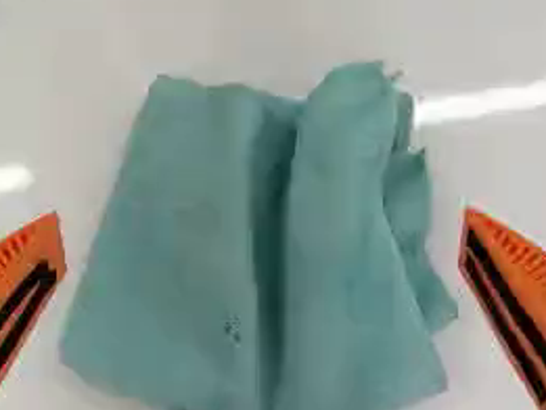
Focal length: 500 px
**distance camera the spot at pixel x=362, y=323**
about 29.0 centimeters

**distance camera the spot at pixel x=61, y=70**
about 34.5 centimeters

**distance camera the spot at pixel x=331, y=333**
about 28.8 centimeters

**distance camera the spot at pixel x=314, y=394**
about 28.5 centimeters

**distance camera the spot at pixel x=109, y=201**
about 30.8 centimeters

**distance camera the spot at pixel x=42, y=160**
about 32.9 centimeters

